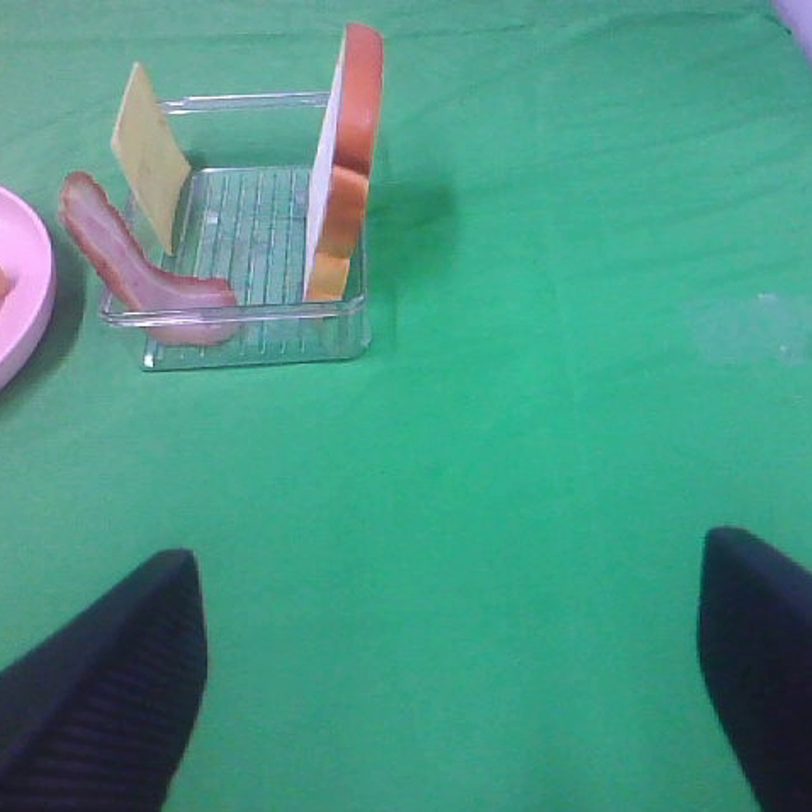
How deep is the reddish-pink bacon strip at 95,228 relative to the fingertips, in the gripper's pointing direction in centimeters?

32.3 cm

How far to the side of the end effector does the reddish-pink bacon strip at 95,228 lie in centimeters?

left: 16.2 cm

